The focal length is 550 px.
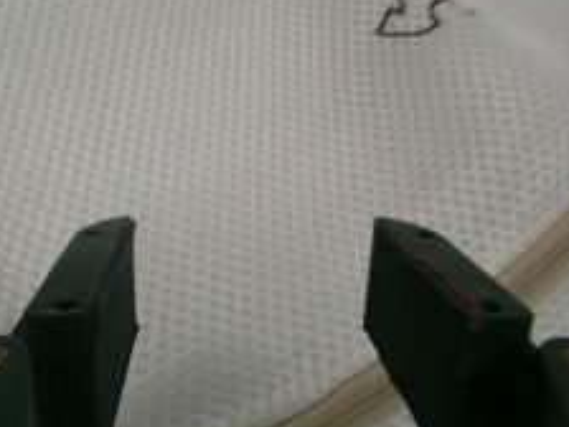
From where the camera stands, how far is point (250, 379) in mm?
130

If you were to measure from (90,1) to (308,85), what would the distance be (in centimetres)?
8.0

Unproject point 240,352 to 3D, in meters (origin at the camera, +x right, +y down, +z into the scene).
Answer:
(-0.011, 0.034, 0.134)

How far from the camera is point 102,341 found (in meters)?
0.074

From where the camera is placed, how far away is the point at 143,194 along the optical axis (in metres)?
0.156

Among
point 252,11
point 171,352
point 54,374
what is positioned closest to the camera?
point 54,374

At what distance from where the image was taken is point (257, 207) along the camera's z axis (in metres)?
0.162

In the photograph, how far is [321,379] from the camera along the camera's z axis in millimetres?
128

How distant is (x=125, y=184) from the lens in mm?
156

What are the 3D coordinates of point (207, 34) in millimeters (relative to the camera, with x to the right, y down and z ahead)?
(-28, -64, 197)

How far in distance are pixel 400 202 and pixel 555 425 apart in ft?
0.371

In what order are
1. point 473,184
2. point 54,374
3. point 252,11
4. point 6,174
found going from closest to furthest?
point 54,374, point 6,174, point 473,184, point 252,11

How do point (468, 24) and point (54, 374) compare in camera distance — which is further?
point (468, 24)

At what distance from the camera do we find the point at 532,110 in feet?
0.656

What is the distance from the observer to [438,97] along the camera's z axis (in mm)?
200

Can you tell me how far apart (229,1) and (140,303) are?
130mm

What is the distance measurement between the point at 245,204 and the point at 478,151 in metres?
0.079

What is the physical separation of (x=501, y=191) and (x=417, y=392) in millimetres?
108

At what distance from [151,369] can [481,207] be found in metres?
0.111

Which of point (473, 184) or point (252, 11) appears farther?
point (252, 11)

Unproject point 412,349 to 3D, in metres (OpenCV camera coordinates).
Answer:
(0.019, 0.021, 0.087)

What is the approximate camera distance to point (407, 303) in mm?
89
